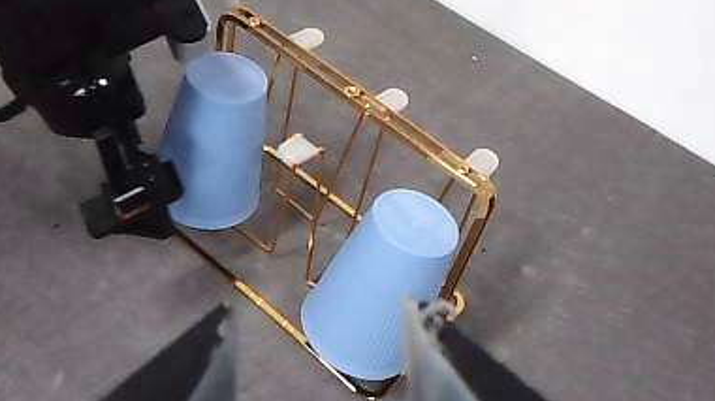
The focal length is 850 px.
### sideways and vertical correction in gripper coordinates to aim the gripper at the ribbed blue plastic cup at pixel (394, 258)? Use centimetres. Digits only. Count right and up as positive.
(3.4, -15.9)

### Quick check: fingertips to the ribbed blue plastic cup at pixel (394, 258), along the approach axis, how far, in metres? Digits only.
0.323

